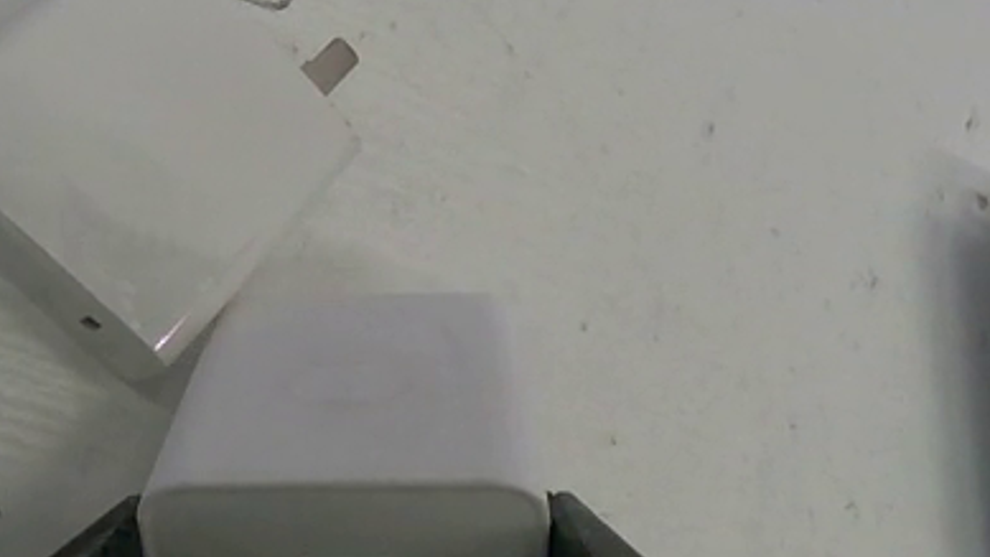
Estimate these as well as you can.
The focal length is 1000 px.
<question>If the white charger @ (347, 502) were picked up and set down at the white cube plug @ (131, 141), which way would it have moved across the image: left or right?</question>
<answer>Left</answer>
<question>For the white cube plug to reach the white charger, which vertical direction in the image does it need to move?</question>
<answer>Down</answer>
